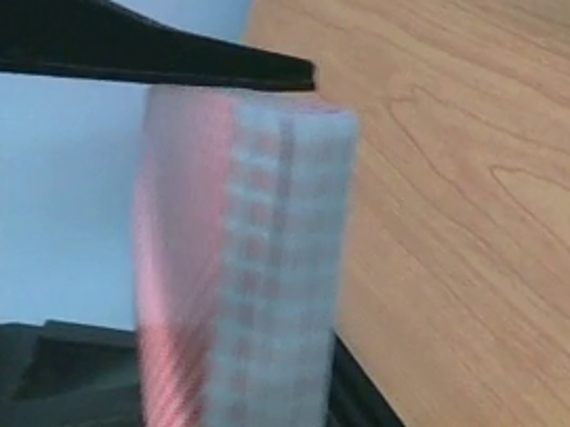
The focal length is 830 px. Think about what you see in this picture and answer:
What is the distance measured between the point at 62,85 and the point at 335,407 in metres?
0.305

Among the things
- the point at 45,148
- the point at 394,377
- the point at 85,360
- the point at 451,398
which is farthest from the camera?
the point at 45,148

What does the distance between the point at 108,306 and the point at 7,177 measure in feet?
0.470

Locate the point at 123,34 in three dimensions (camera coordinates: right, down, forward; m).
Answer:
(-0.029, -0.032, 0.147)

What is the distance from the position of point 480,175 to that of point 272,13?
23.9cm

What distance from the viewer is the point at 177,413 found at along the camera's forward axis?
11.4cm

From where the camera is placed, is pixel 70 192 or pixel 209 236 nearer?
pixel 209 236

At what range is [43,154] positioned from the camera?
60.0 centimetres

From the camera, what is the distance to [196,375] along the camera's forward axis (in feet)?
0.340

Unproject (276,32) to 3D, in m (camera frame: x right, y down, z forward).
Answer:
(-0.005, -0.112, 0.514)

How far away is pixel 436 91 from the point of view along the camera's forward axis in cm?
35.9

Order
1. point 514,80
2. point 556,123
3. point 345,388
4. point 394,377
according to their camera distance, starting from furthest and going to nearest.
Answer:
1. point 345,388
2. point 394,377
3. point 514,80
4. point 556,123

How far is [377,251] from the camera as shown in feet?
1.290

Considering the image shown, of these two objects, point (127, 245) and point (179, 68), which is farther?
point (127, 245)

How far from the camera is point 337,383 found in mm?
424

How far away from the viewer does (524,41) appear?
1.022 feet

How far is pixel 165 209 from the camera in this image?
14.1cm

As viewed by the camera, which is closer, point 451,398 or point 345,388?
point 451,398

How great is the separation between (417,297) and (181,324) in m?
0.257

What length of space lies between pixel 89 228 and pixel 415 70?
0.348 m

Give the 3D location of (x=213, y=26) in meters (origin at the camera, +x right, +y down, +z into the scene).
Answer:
(-0.051, -0.134, 0.595)

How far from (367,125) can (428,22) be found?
2.47 inches

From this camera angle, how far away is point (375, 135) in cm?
40.2
